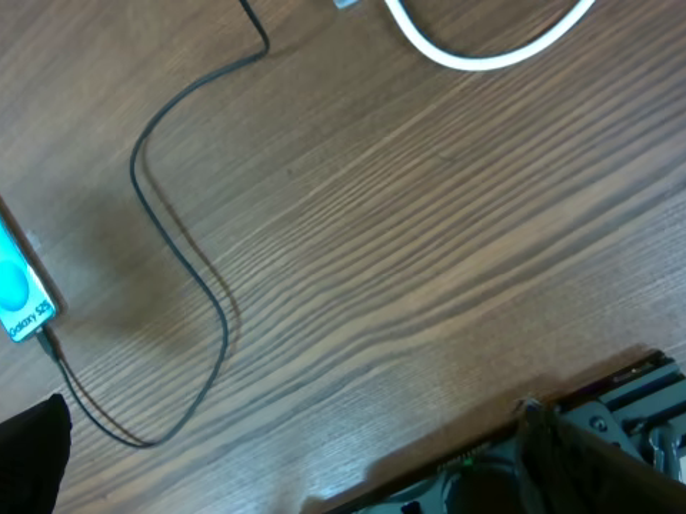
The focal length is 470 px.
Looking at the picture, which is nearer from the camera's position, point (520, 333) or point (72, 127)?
point (520, 333)

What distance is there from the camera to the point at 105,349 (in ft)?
1.368

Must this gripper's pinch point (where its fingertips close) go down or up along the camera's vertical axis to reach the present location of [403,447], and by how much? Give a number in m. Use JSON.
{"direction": "down", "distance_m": 0.119}

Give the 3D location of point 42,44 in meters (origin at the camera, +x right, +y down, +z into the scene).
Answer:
(-0.271, -0.192, 0.388)

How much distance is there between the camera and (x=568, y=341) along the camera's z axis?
348 mm

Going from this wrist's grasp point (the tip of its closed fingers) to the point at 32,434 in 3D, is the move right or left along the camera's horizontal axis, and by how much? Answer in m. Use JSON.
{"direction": "left", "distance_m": 0.044}

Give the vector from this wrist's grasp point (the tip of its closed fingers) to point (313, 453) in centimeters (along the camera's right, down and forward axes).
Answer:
(-1.5, 13.3, 30.0)

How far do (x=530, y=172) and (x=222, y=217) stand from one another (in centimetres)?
23.6

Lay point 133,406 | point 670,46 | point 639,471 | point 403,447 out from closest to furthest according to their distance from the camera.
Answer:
point 639,471 < point 670,46 < point 403,447 < point 133,406

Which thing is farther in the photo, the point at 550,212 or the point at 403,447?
the point at 403,447

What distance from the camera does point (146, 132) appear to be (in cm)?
38.0

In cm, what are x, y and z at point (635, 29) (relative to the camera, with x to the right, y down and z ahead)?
(18.5, -14.6, 31.4)

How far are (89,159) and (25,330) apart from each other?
183 mm

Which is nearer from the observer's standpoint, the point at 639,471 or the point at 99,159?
the point at 639,471

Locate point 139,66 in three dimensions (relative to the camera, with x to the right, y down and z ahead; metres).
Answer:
(-0.172, -0.162, 0.374)

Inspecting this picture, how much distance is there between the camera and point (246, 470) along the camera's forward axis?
407 millimetres

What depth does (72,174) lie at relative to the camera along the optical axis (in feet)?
1.308

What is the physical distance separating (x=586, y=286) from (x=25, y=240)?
1.587 ft

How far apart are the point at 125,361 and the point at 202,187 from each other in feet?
0.599

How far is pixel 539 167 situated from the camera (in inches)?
13.18

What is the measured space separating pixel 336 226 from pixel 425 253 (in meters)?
0.070

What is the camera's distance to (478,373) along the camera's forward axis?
14.23 inches

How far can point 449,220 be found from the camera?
1.147ft

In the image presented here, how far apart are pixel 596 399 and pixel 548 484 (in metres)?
0.278

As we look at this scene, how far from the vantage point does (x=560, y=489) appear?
8.5cm

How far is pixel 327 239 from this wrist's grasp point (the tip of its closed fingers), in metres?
0.277

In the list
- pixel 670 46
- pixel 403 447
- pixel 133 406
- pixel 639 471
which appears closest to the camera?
pixel 639 471
